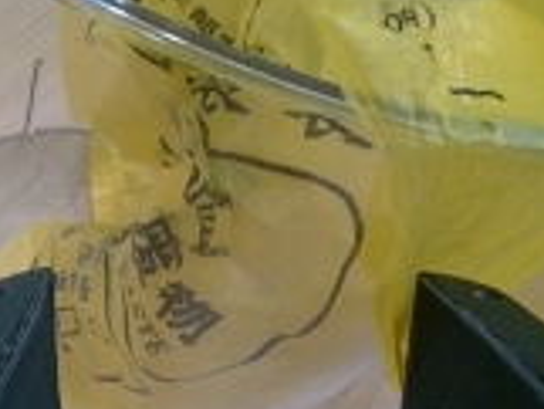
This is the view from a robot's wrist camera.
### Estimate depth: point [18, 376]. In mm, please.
77 millimeters

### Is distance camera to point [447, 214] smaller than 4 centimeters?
No

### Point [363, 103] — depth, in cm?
9 centimeters

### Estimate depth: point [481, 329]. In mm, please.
89 millimeters

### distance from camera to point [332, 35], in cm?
9 centimeters

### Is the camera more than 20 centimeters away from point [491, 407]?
No

